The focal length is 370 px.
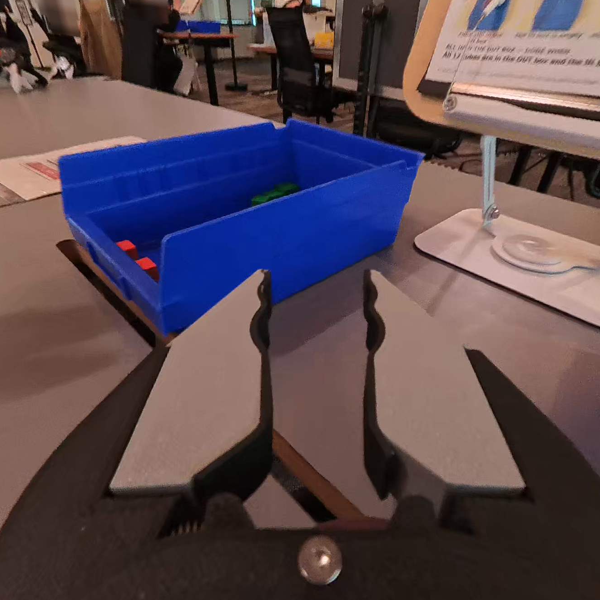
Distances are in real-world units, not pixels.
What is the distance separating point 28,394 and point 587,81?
1.525 ft

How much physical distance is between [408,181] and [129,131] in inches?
28.25

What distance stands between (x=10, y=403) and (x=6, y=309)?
118mm

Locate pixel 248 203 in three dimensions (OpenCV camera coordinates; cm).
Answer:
(-6.7, -12.7, 49.3)

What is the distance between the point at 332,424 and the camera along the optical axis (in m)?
0.235

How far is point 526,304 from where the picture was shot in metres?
0.336

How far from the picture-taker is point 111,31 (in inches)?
145.63

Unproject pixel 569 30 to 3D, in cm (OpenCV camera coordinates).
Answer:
(21.0, -20.8, 27.7)

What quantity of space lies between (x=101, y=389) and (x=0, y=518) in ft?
0.279

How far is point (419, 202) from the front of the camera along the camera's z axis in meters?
0.530

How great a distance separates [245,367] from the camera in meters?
0.088

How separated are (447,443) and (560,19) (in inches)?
14.60

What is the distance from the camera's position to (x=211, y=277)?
266mm

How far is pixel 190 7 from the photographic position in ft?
13.125

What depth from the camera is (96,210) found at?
0.382 meters

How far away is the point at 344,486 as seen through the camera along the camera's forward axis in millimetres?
203

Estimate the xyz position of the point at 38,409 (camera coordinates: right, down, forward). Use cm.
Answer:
(-17.1, 7.3, 25.0)
